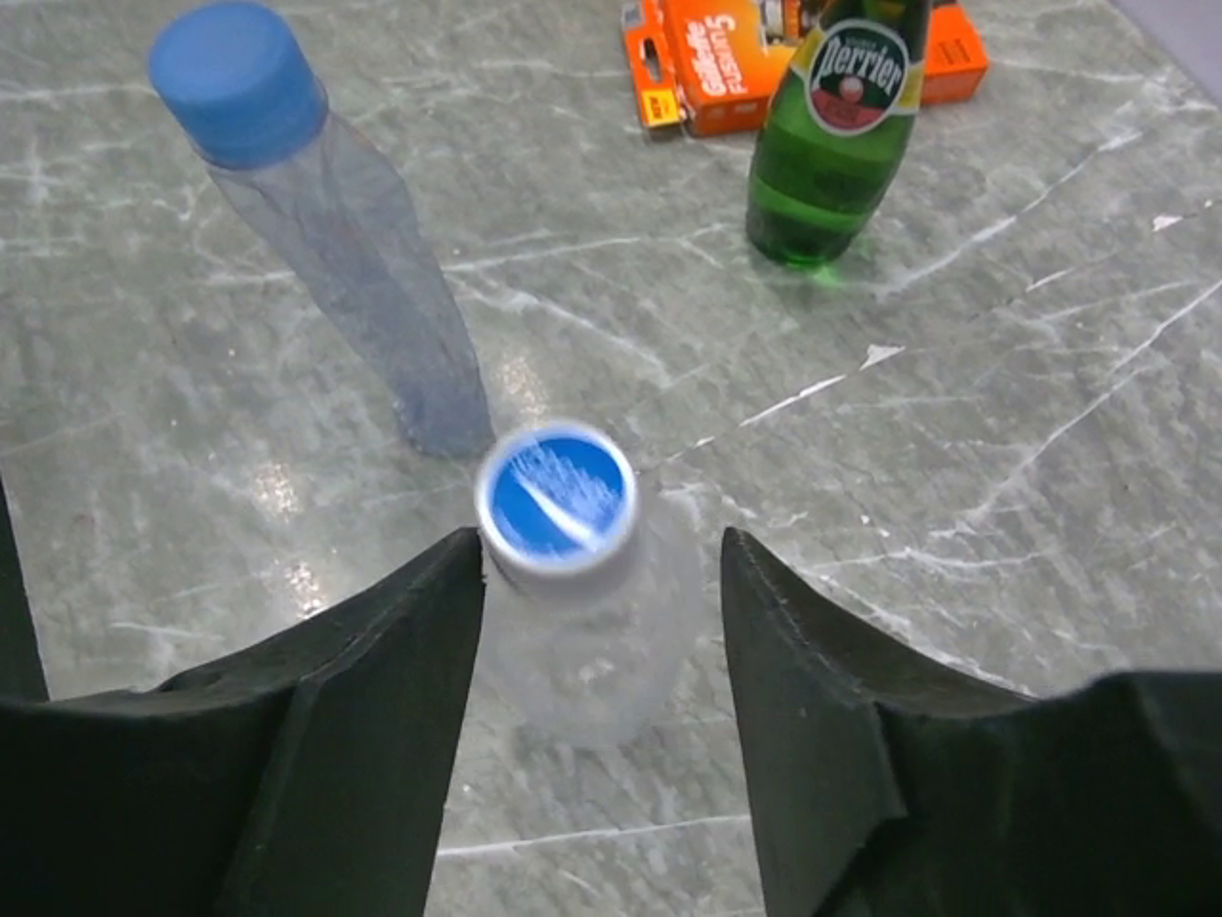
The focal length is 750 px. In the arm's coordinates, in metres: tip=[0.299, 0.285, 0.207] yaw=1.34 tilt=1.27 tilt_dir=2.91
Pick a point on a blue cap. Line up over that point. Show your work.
Blue cap: pixel (231, 75)
Spot straight below the gripper: (607, 669)
Offset right in the picture ≈ -0.081 m
Offset up in the picture ≈ 0.097 m
Picture right, in the arm's axes = (cos(yaw), sin(yaw)) = (cos(1.34), sin(1.34)) = (0.229, 0.973)
Picture up, in the arm's axes = (-sin(yaw), cos(yaw)) = (-0.973, 0.229)
Move = offset right × picture right + offset up × picture up = -0.081 × (0.229, 0.973) + 0.097 × (-0.973, 0.229) = (-0.113, -0.057) m
Goal = tip + move = (0.299, 0.285) + (-0.113, -0.057) = (0.186, 0.228) m
Length of the move = √((-0.113)² + (-0.057)²) = 0.127 m
Lined up to begin with (within 0.02 m)? 0.127 ≥ 0.02, so no
